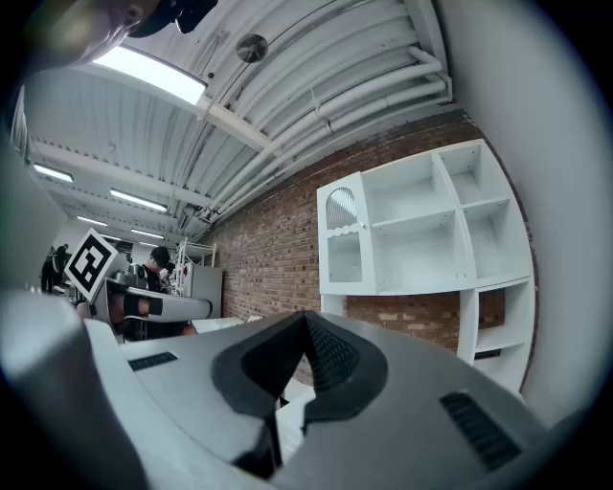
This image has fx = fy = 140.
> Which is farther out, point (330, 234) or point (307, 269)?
I'd go with point (307, 269).
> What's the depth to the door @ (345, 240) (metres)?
Maybe 0.720 m.
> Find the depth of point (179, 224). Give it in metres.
Approximately 3.091 m.
